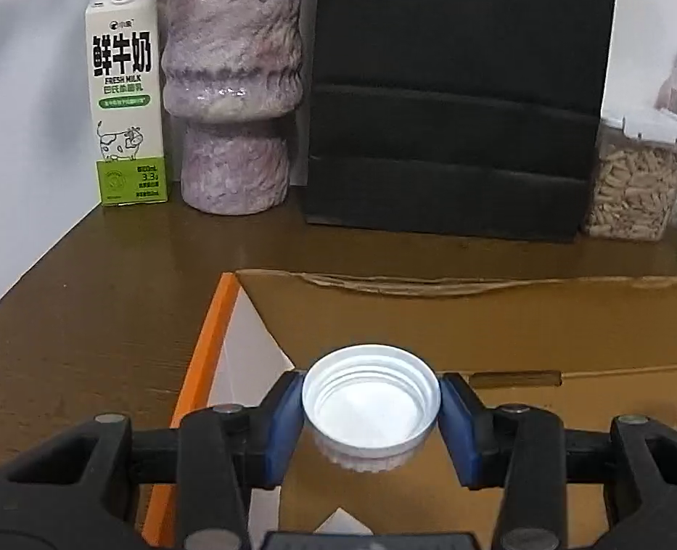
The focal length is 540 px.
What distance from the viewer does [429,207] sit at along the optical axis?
49.3 cm

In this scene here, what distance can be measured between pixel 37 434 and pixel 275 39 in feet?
1.202

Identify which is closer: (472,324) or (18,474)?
(18,474)

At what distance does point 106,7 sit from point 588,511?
1.819ft

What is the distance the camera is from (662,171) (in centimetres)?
46.0

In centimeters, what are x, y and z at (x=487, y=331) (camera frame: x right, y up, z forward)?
(8.5, -3.3, 30.4)

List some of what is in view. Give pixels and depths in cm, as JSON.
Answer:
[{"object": "white cap", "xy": [371, 405], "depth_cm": 13.7}]

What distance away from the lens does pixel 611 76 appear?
52.5 centimetres

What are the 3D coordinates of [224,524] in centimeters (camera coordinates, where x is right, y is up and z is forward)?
(-1.6, -3.3, 6.6)

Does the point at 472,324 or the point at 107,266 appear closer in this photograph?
the point at 472,324

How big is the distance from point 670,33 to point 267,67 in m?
0.451

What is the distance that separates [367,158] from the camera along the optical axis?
48.0cm

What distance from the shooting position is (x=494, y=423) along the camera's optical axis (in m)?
0.110

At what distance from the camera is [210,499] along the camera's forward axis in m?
0.073

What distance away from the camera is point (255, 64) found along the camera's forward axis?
44.2 centimetres

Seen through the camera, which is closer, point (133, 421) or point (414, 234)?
point (133, 421)

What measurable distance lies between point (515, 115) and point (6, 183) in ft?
2.183

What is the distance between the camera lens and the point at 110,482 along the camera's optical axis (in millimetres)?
80
